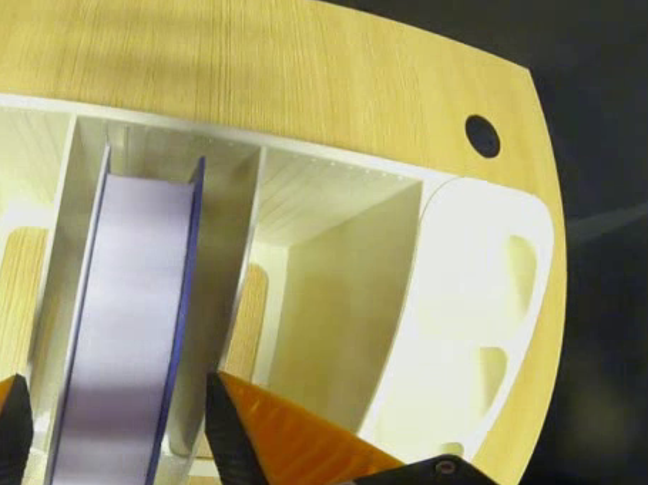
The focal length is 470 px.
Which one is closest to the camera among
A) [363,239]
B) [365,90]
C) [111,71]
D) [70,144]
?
[70,144]

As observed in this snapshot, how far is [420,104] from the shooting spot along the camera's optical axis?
457 millimetres

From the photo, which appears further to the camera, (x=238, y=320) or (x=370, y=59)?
(x=370, y=59)

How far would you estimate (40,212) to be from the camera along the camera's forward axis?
0.292 metres

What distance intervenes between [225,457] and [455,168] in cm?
40.1

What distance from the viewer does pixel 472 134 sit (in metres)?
0.481

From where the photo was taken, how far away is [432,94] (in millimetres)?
467

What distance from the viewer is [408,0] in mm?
396

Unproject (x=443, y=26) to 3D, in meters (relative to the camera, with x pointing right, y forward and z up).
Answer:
(0.156, 0.440, 0.244)

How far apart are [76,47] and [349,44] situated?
271mm

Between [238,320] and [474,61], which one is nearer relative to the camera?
[238,320]

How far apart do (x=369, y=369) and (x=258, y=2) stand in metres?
0.388

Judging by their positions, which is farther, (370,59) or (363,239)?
(370,59)

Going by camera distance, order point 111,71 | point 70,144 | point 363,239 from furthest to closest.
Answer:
point 111,71, point 363,239, point 70,144

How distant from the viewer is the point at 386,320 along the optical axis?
226 mm

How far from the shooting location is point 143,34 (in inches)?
13.87

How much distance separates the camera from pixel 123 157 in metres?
0.191

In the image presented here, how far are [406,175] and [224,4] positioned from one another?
31.3 cm

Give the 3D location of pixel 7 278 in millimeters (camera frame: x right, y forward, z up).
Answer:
(-228, 279, -35)

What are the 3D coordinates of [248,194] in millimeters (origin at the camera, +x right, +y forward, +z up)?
(-33, 198, 24)

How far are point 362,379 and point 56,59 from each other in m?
0.367

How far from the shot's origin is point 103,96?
32.7 cm

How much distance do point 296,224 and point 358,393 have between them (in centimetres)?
12.8
